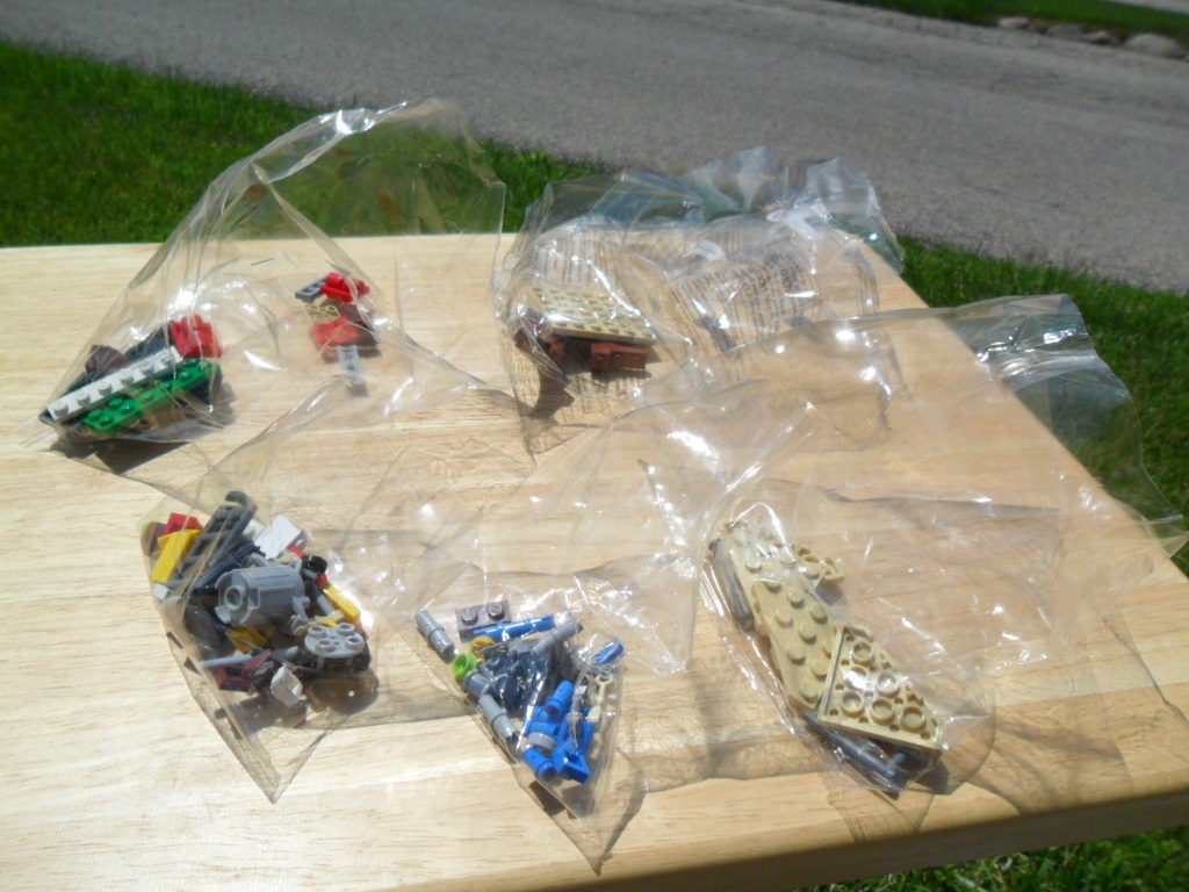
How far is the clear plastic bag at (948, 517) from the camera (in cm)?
27.9
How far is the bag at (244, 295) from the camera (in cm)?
34.8
